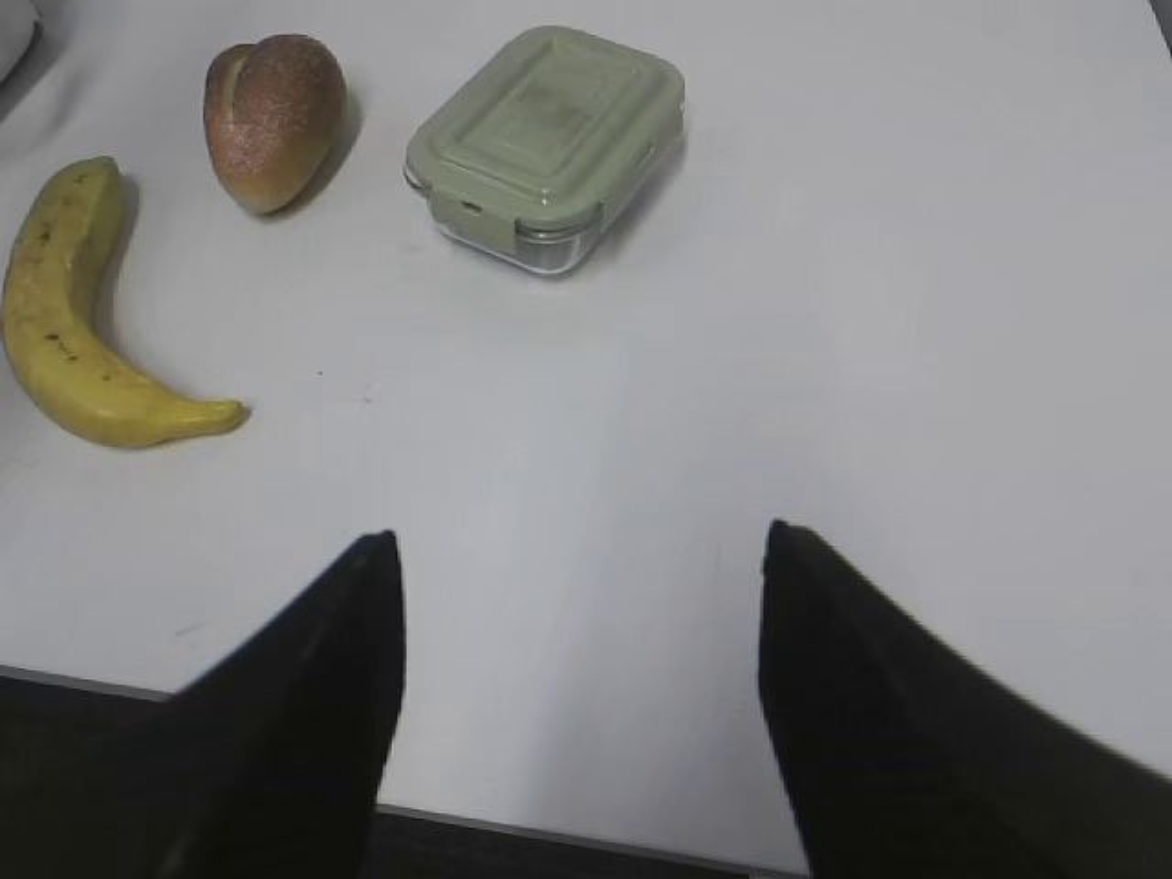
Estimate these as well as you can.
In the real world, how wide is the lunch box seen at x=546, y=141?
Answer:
approximately 14.0 cm
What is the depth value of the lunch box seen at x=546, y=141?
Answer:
approximately 43.1 cm
